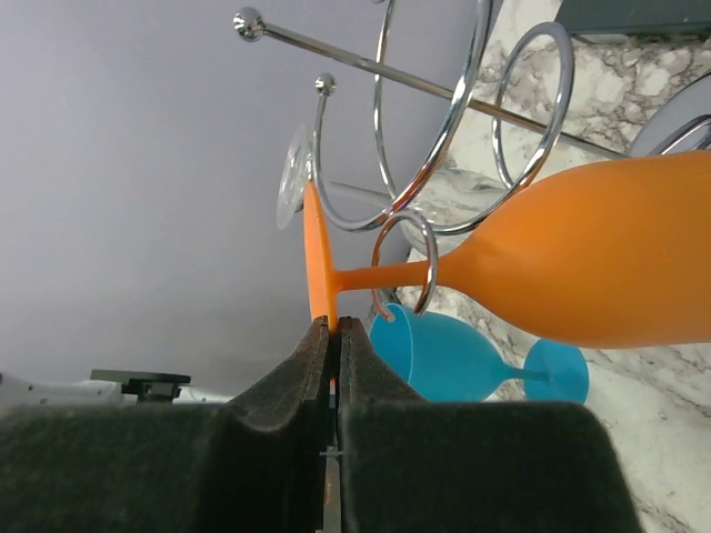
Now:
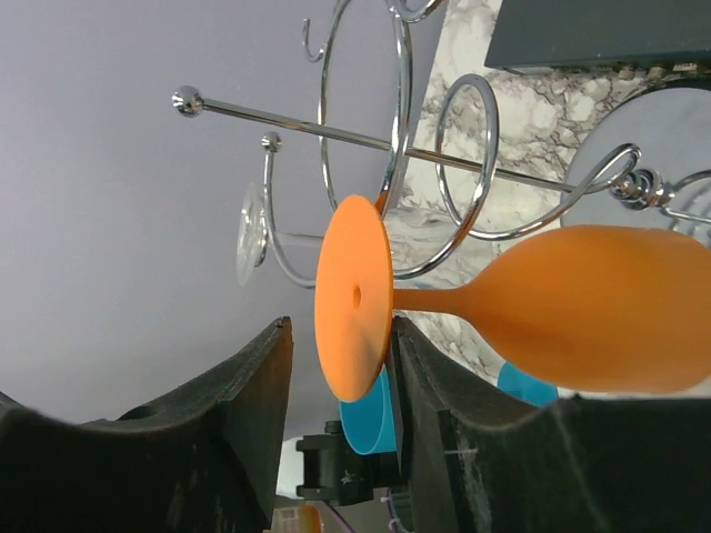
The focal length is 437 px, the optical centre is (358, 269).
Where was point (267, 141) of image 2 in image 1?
[321, 83]
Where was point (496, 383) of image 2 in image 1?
[522, 365]
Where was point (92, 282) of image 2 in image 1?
[131, 223]
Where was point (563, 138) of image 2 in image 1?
[629, 113]
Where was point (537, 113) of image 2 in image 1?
[601, 86]
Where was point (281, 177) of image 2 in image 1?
[324, 136]
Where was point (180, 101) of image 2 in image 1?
[241, 23]
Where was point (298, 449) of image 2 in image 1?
hidden
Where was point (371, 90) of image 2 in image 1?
[425, 54]
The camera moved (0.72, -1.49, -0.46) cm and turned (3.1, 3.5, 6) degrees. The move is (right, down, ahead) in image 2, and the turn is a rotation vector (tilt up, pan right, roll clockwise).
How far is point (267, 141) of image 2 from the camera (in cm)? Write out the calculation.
Same point in image 1: (321, 83)
Lens distortion: small
With the camera's turn undone = (321, 83) rotated by (-3.1, -3.5, -6) degrees = (277, 115)
Parallax in y = 115 - 141 = -26 px
Pixels from centre = 115 - 269 = -154 px
Depth = (focal length × move down - pixels from centre × move ahead) / parallax = (437 × (-1.49) - (-154) × (-0.46)) / (-26) = (-651.13 - 70.84) / (-26) = -721.97 / (-26) = 27.8 cm
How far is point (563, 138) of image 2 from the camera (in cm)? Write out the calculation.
Same point in image 1: (629, 113)
Lens distortion: small
With the camera's turn undone = (629, 113) rotated by (-3.1, -3.5, -6) degrees = (573, 119)
Parallax in y = 119 - 138 = -19 px
Pixels from centre = 119 - 269 = -150 px
Depth = (focal length × move down - pixels from centre × move ahead) / parallax = (437 × (-1.49) - (-150) × (-0.46)) / (-19) = (-651.13 - 69) / (-19) = -720.13 / (-19) = 37.9 cm
